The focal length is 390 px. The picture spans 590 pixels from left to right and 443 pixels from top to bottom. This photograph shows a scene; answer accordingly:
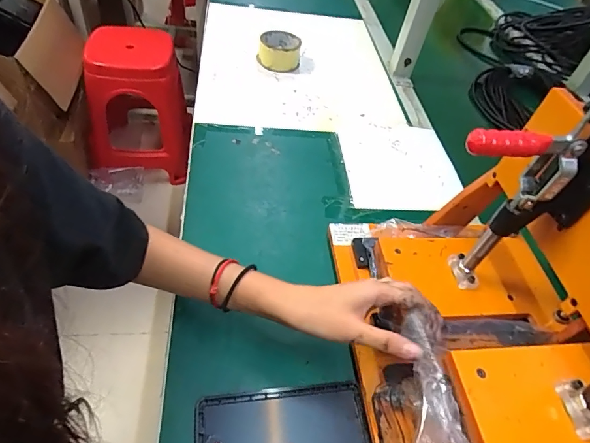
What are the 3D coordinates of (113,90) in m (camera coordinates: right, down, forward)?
(-0.604, -0.437, 1.312)

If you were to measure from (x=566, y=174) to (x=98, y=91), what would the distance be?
1.415 metres

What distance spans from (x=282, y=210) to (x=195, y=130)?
8.53 inches

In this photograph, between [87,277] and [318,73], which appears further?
[318,73]

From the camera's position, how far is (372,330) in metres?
0.331

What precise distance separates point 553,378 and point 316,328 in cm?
19.3

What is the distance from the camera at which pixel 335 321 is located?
1.113 feet

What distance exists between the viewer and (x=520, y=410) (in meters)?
0.295

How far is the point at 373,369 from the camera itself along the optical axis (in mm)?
404

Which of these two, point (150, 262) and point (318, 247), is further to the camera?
point (318, 247)

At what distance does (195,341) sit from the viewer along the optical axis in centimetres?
43.4

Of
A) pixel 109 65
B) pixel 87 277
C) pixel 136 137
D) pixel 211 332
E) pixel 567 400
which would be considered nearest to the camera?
pixel 567 400

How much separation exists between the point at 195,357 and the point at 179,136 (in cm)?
117.0

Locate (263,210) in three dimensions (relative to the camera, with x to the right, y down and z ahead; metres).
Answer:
(-0.044, -0.015, 0.561)

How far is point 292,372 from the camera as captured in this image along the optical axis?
42.0 cm

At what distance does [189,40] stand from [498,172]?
218.4 cm

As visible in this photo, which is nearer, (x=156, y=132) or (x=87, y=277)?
(x=87, y=277)

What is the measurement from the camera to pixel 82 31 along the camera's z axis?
142.4cm

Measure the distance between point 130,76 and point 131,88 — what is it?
0.128 ft

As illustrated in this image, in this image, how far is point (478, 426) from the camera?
282 mm

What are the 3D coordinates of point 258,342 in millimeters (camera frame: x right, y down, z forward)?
(-42, 136, 443)

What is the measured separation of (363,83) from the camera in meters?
0.816

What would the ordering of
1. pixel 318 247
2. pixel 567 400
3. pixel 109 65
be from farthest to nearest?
pixel 109 65
pixel 318 247
pixel 567 400
